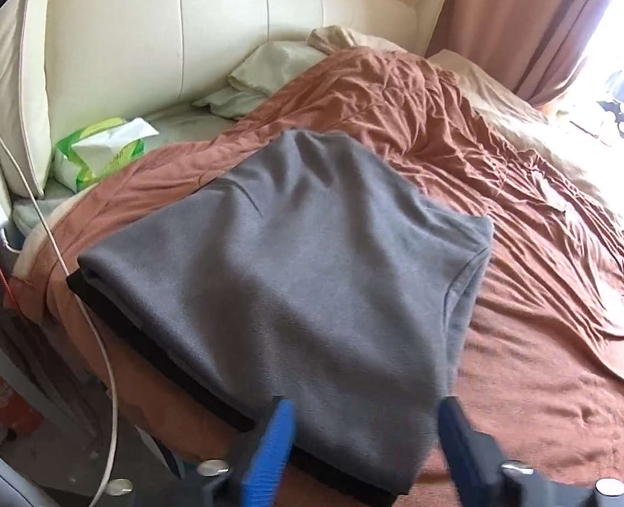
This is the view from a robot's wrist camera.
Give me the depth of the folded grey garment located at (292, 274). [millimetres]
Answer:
Close to 230 millimetres.
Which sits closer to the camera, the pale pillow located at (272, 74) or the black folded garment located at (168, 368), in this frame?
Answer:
Should be the black folded garment.
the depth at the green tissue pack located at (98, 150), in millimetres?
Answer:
I'd estimate 370 millimetres.
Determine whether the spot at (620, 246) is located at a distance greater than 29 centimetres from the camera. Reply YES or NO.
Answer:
YES
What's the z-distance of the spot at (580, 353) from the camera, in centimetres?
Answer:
It's 31.0 centimetres away.
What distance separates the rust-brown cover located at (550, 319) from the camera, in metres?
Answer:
Roughly 0.330 metres.
